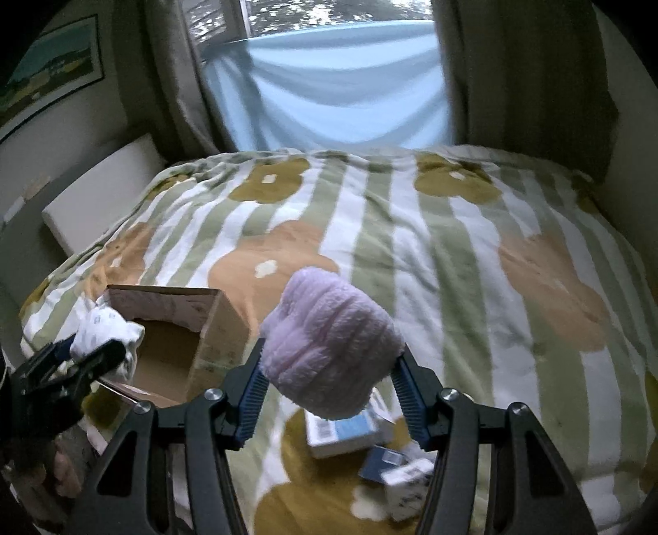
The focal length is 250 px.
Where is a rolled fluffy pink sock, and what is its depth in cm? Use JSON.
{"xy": [329, 341], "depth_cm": 9.3}
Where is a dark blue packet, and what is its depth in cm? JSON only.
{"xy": [382, 460], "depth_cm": 19.4}
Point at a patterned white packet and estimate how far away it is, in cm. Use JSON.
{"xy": [406, 489], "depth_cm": 15.7}
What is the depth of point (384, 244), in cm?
42.1
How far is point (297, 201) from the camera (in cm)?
60.1
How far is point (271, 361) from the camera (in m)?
0.10
